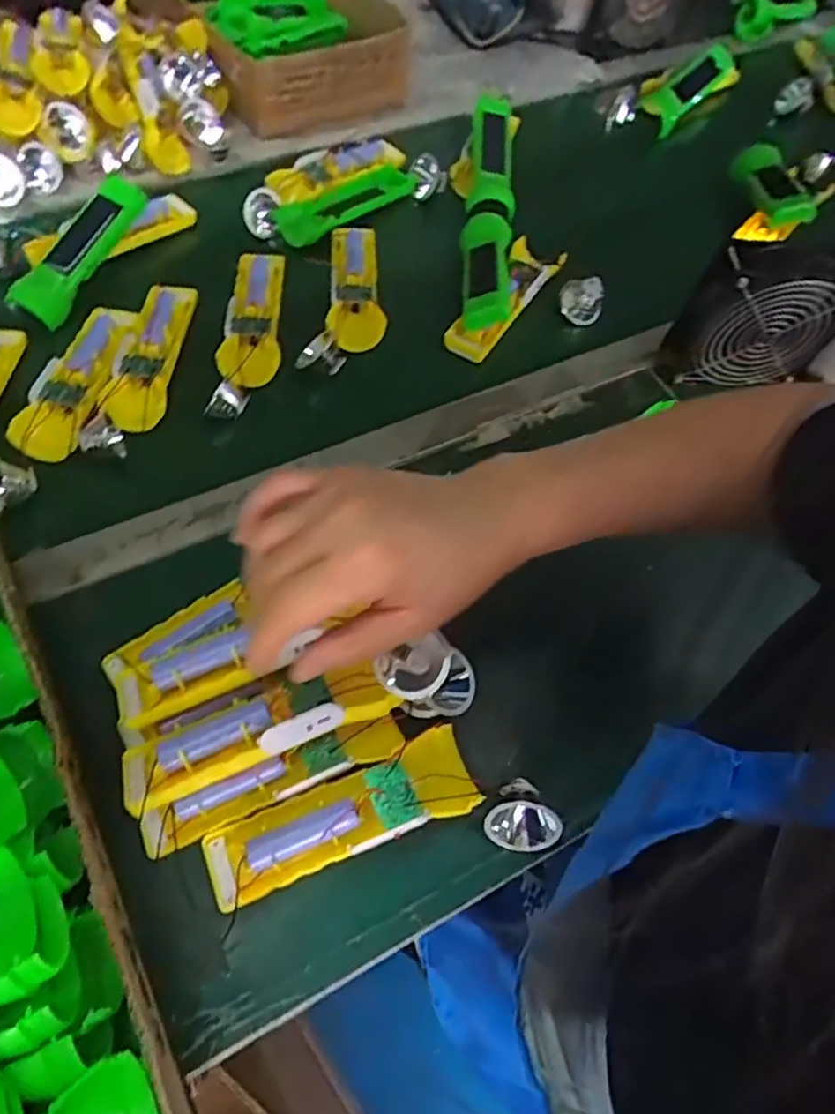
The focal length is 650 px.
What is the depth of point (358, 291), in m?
0.598
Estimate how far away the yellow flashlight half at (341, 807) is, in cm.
38.6
